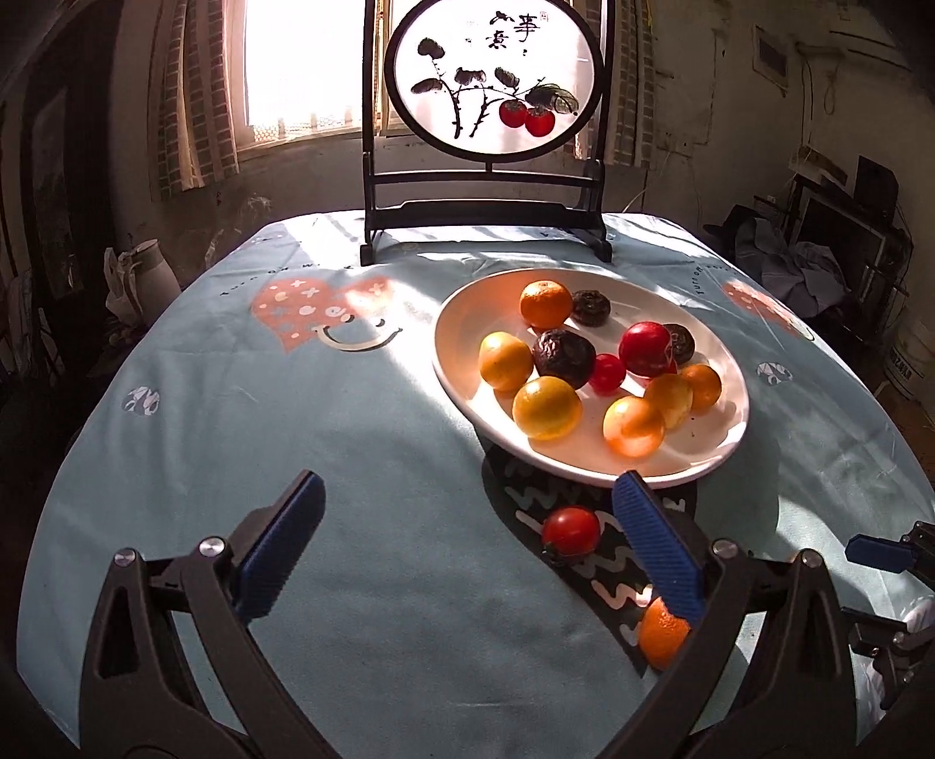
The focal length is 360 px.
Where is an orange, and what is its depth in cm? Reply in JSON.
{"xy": [547, 304], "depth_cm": 29.3}
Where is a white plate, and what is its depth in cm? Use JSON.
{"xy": [485, 306], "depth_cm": 31.7}
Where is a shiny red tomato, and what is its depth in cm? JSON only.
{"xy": [572, 528], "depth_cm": 15.5}
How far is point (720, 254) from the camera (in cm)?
101.4
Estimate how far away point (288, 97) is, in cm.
76.9
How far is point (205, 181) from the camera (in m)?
0.761
